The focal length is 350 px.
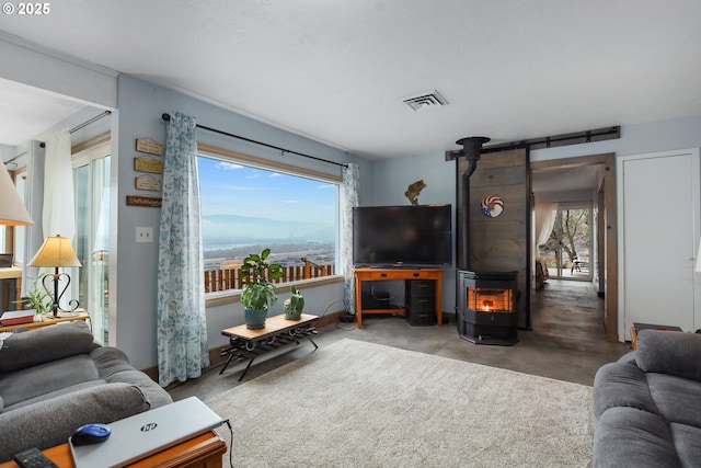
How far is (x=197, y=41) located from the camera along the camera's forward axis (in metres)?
2.21

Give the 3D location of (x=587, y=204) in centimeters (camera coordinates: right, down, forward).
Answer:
(616, -77, 906)

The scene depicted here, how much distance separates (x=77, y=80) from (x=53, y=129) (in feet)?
6.70

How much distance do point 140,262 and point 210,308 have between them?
32.8 inches

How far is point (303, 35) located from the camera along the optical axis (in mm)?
2152

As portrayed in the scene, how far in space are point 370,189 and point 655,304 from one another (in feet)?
12.8

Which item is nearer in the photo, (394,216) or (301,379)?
(301,379)

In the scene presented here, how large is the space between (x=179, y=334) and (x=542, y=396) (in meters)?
2.88

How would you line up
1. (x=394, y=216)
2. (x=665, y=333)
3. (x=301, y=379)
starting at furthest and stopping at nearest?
1. (x=394, y=216)
2. (x=301, y=379)
3. (x=665, y=333)

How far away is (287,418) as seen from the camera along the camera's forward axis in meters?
2.28

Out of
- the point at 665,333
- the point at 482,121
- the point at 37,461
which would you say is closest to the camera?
the point at 37,461

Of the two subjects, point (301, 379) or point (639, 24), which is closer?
point (639, 24)

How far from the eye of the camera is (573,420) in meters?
2.23

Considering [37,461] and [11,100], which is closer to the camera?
[37,461]

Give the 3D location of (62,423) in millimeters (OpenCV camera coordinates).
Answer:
(-817, 538, 991)

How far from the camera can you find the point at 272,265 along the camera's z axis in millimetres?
3445

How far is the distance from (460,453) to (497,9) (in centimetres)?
243

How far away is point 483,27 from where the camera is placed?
2072 millimetres

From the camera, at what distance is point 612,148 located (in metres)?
4.01

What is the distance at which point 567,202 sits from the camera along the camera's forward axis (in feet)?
30.6

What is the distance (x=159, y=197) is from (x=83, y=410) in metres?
2.19

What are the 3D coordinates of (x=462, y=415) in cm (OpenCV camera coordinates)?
(74, 120, 230)

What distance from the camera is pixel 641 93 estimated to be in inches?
120
